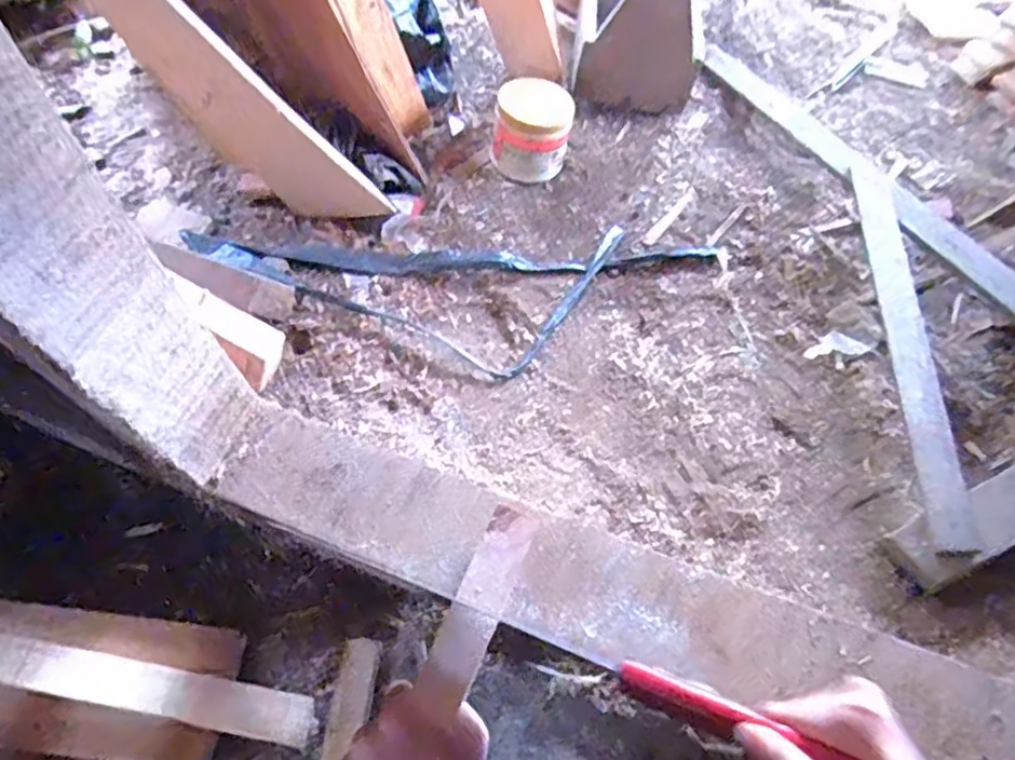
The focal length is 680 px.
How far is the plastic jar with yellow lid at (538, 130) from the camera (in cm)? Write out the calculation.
Edges: (533, 77), (533, 184)
Real span ≈ 14.1 cm
Span in pixels = 184 - 77 = 107 px
Depth = focal length · real span / span in pixels = 680 · 14.1 / 107 = 89.6 cm
